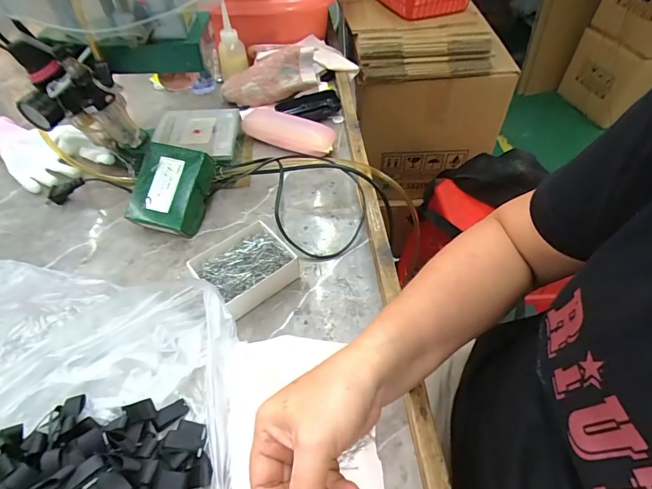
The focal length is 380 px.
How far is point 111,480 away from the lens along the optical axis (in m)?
0.291

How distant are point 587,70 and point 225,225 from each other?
5.806 ft

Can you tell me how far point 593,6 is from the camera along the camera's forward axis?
5.007ft

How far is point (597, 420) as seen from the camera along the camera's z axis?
0.722 feet

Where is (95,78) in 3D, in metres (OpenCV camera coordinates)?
(-0.251, -0.181, 0.419)

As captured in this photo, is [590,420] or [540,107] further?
[540,107]

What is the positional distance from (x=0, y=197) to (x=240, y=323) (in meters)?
0.421

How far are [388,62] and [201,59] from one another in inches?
14.91

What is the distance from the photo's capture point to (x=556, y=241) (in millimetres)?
299

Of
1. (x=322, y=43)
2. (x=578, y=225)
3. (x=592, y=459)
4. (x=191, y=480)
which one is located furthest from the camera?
(x=322, y=43)

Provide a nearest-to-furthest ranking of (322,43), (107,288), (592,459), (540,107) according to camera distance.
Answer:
(592,459), (107,288), (322,43), (540,107)

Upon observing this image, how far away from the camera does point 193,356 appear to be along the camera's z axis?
37.3 centimetres

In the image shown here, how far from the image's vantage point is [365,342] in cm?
26.9

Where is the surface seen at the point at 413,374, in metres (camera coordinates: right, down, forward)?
(0.064, 0.095, 0.283)

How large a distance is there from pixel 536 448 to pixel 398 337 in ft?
0.395

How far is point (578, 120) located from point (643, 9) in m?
0.421

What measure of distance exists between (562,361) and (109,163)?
1.948 feet

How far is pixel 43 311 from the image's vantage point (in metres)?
0.393

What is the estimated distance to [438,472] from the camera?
0.311 meters

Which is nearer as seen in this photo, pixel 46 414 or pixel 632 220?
pixel 632 220

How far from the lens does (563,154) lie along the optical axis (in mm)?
1666

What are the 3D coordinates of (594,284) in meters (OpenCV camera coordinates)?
(0.168, 0.025, 0.241)

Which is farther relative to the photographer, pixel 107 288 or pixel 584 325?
pixel 107 288
